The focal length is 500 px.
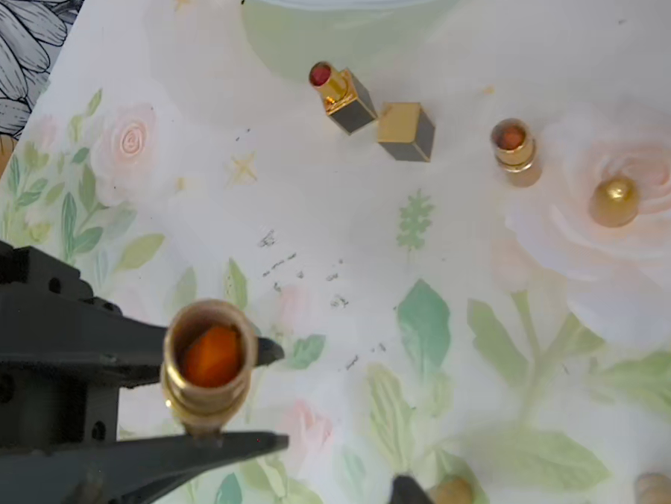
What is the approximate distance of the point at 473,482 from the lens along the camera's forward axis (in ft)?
0.98

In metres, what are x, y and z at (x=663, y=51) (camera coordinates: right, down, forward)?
(0.165, -0.098, 0.289)

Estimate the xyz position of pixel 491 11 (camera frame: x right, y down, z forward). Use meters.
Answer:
(0.094, -0.140, 0.326)

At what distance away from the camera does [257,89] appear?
0.39m

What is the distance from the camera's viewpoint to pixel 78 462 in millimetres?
121

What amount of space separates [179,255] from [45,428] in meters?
0.27

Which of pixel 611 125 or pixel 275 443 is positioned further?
pixel 611 125

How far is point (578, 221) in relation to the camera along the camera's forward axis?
0.29 metres

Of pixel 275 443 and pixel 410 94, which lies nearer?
pixel 275 443

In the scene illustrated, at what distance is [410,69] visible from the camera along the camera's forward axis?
0.34m

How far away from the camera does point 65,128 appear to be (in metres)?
0.49

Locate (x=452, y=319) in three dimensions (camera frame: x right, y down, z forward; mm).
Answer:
(64, 36, 312)

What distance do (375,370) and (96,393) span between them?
196 mm

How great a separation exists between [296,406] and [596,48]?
267 mm

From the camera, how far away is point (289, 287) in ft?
1.17

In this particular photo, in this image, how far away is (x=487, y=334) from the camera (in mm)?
304

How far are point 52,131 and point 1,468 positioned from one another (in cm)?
47.5

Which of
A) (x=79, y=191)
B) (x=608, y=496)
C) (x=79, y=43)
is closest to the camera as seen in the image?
(x=608, y=496)

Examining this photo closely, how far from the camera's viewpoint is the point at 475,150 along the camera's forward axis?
1.047 ft

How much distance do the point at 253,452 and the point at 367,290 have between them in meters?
0.20

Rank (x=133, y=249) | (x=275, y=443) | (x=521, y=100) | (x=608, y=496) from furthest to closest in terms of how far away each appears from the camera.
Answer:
(x=133, y=249)
(x=521, y=100)
(x=608, y=496)
(x=275, y=443)

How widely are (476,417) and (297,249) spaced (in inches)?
5.72

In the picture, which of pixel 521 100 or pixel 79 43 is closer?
pixel 521 100
